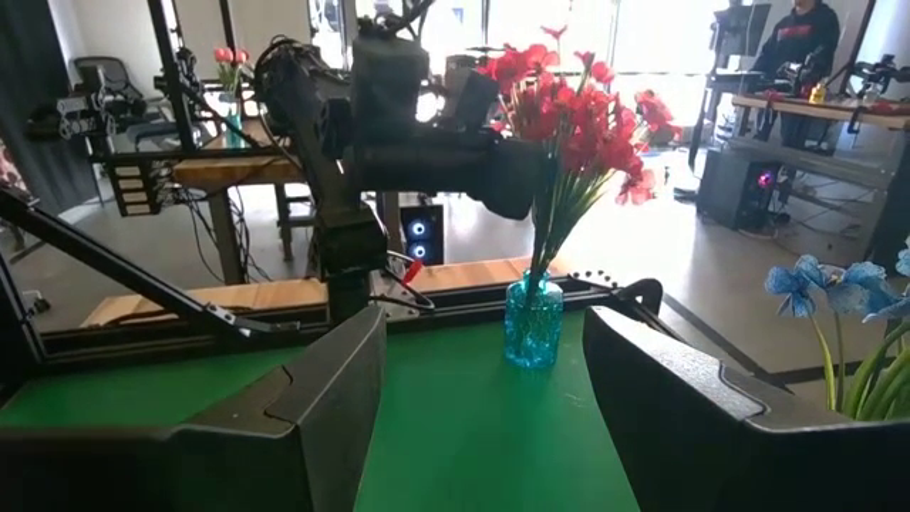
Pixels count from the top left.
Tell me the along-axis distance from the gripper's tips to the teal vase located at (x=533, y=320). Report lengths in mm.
~345 millimetres

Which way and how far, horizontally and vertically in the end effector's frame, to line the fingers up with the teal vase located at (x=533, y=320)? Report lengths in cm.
Right by 7.7 centimetres, down by 19.0 centimetres

